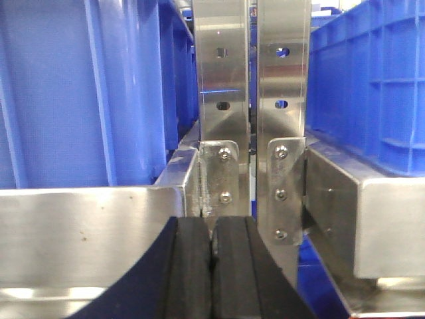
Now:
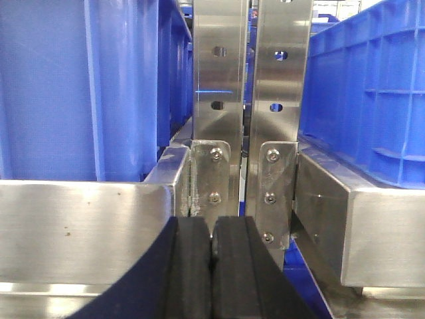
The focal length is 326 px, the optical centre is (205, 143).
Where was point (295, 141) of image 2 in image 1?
[303, 137]
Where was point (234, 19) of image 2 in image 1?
[234, 19]
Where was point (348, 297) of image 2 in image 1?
[364, 289]
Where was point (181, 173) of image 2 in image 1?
[191, 174]
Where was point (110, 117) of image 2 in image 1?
[118, 123]
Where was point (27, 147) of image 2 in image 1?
[40, 157]
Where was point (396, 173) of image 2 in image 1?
[406, 162]
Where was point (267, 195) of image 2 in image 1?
[277, 191]
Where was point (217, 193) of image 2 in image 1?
[228, 193]
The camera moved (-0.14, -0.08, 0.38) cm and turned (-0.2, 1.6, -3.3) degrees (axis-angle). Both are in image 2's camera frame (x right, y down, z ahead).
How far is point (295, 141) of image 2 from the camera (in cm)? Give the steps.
Same point in image 1: (303, 137)
Lens distortion: small
Corrected for the turn = (303, 137) rotated by (0.2, -1.6, 3.3) degrees = (293, 141)
Shift in x = 293 − 295 = -2 px, too small to triangulate
Depth by eye ≈ 34.7 cm
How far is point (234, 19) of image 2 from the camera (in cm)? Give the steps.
Same point in image 1: (234, 19)
Lens distortion: small
Corrected for the turn = (234, 19) rotated by (0.2, -1.6, 3.3) degrees = (232, 20)
Shift in x = 232 − 234 = -2 px, too small to triangulate
Depth by eye ≈ 29.5 cm
